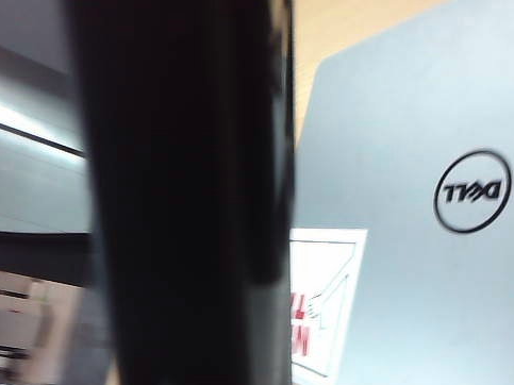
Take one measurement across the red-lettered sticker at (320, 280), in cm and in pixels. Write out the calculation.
Actual size ≈ 8.5 cm
Edge pixels: (305, 369), (330, 229)
Size in pixels = √((330 − 305)² + (369 − 229)²) = 142 px
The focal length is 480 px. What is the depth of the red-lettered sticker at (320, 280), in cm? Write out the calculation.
Depth = focal length × actual size ÷ size in pixels = 480 × 8.5 ÷ 142 = 28.7 cm
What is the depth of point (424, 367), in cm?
21.6
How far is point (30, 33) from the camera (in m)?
3.514
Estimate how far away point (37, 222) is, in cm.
382.3
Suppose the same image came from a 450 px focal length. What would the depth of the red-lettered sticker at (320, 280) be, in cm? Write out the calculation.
Depth = focal length × actual size ÷ size in pixels = 450 × 8.5 ÷ 142 = 26.9 cm
